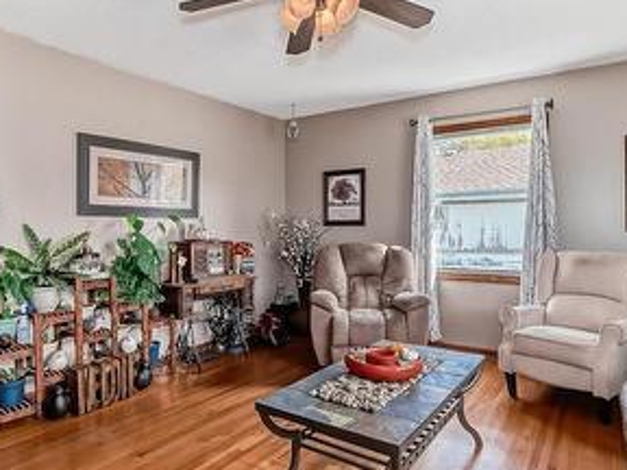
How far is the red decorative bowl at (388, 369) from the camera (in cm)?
229.1
